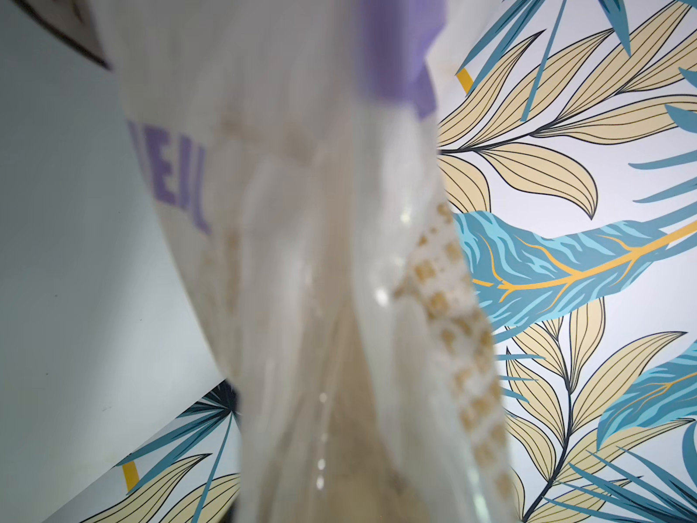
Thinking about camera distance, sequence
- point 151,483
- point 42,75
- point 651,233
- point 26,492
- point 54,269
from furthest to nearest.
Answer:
point 651,233 → point 151,483 → point 26,492 → point 54,269 → point 42,75

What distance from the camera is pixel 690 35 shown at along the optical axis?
1.406 feet

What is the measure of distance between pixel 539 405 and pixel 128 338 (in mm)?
760

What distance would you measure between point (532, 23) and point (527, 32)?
0.039 feet

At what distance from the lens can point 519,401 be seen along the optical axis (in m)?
0.665

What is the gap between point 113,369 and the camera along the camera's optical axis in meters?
0.262

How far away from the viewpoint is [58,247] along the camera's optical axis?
0.502 ft

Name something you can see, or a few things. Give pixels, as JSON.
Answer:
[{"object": "bag", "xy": [318, 272]}]

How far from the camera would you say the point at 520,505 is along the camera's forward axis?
0.725 metres

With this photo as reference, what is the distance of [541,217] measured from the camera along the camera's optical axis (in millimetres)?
560

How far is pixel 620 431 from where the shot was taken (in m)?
0.601

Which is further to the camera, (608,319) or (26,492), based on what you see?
(608,319)

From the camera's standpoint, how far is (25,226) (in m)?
0.134

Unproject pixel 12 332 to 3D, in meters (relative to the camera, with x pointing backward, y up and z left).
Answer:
(-0.162, -0.037, 0.188)

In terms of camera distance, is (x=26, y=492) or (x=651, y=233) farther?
(x=651, y=233)

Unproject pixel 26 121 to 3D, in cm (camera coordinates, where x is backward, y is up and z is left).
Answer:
(-11.1, 5.0, 12.5)

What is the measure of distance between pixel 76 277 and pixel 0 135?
8.9 centimetres

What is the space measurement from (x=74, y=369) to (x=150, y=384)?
0.132 m
